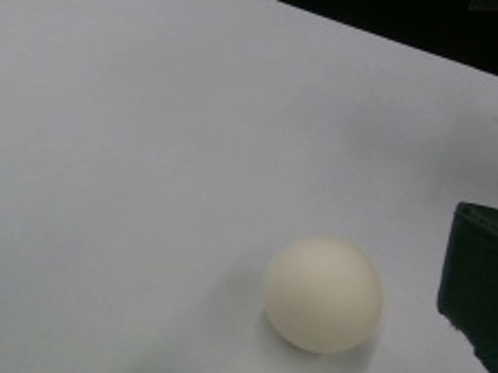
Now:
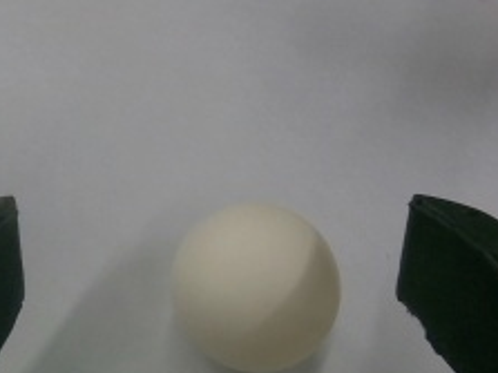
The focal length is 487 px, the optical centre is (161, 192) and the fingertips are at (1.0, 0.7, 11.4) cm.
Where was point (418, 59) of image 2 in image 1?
[444, 161]
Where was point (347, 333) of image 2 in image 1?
[386, 343]
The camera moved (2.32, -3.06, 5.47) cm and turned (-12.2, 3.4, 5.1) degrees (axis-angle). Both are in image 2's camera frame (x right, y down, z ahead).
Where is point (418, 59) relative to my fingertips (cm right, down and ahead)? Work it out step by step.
In image 1: (444, 161)
Lens distortion: small
With the camera's turn undone = (444, 161) rotated by (12.2, -3.4, -5.1) degrees = (409, 32)
Disparity in y = 32 - 59 = -27 px
Pixels from centre = 32 - 192 = -160 px
Depth = (focal length * move down - pixels from centre * move ahead) / disparity = (487 * (-3.06) - (-160) * 5.47) / (-27) = (-1490.22 - (-875.2)) / (-27) = -615.02 / (-27) = 22.8 cm
Right of the camera ≈ 12.2 cm
Down from the camera ≈ -6.3 cm
From the fingertips = (right, down, depth) - fingertips = (12.2, -6.3, 22.8) - (1.0, 0.7, 11.4) = (11.2, -7.0, 11.4) cm
If I closed now, would that point be between the fingertips? no
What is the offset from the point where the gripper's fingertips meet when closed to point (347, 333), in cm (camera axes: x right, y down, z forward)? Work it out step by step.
In image 1: (386, 343)
Lens distortion: small
With the camera's turn undone = (386, 343) rotated by (12.2, -3.4, -5.1) degrees = (352, 215)
Disparity in y = 215 - 333 = -118 px
Pixels from centre = 215 - 192 = 23 px
Depth = (focal length * move down - pixels from centre * move ahead) / disparity = (487 * (-3.06) - 23 * 5.47) / (-118) = (-1490.22 - 125.81) / (-118) = -1616.03 / (-118) = 13.7 cm
Right of the camera = (x - centre x) * depth / focal length = (347 - 161) * 13.7 / 487 = 5.2 cm
Down from the camera = (y - centre y) * depth / focal length = (333 - 192) * 13.7 / 487 = 4.0 cm
From the fingertips = (right, down, depth) - fingertips = (5.2, 4.0, 13.7) - (1.0, 0.7, 11.4) = (4.2, 3.3, 2.3) cm
If I closed now, would that point be between the fingertips? no
